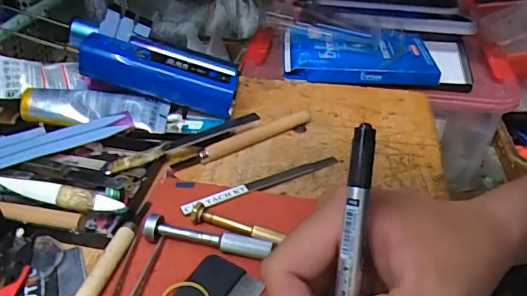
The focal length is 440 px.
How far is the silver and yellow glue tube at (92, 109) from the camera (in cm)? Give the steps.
Endpoints: (20, 103), (169, 113)
True span ≈ 12.3 cm
Span in pixels = √((169 - 20)² + (113 - 103)²) = 149 px
Depth = focal length · true span / span in pixels = 440 · 12.3 / 149 = 36.3 cm
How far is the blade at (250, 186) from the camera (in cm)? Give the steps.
Endpoints: (181, 210), (337, 159)
True span ≈ 12.2 cm
Span in pixels = √((337 - 181)² + (210 - 159)²) = 164 px
Depth = focal length · true span / span in pixels = 440 · 12.2 / 164 = 32.7 cm
